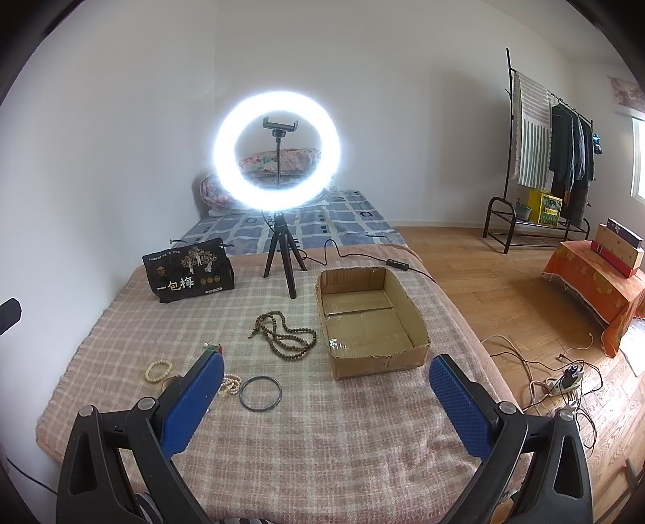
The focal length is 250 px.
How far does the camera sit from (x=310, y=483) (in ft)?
0.79

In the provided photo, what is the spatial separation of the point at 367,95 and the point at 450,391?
6.236 feet

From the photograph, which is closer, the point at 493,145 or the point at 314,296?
the point at 314,296

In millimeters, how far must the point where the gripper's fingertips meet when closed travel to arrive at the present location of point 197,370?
68

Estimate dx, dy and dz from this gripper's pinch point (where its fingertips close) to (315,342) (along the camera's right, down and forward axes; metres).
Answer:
(-0.019, 0.083, 0.336)

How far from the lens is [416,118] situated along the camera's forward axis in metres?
1.48

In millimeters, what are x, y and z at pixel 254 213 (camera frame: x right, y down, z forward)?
(-388, -378, 1321)

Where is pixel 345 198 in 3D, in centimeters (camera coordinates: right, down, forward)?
(14.1, -53.8, 156.0)

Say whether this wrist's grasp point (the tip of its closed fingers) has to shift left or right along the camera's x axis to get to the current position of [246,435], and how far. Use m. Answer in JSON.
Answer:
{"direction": "left", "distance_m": 0.115}

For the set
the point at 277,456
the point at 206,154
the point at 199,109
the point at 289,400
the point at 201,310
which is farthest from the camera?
the point at 206,154

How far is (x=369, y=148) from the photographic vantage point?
5.310ft

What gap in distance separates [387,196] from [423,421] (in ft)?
5.88

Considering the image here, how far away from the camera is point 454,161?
5.438 feet

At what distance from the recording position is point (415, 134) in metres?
1.55

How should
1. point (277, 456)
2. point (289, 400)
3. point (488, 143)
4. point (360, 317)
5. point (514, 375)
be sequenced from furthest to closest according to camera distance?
point (488, 143) > point (514, 375) > point (360, 317) > point (289, 400) > point (277, 456)

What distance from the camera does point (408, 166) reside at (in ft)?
5.56

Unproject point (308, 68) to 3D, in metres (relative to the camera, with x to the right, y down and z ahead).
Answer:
(-0.111, -1.475, 1.254)

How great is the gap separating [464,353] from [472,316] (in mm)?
700

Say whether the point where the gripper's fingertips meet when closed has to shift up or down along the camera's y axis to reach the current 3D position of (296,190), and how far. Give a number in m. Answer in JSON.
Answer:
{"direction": "up", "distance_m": 0.235}

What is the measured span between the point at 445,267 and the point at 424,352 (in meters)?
1.16

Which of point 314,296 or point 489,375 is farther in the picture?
point 314,296

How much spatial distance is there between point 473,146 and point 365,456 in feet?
7.28

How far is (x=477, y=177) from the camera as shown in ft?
5.64

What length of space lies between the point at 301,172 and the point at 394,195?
914 mm

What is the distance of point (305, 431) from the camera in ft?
1.02

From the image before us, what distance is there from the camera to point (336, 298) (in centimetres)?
57.4

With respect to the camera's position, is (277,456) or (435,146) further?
(435,146)
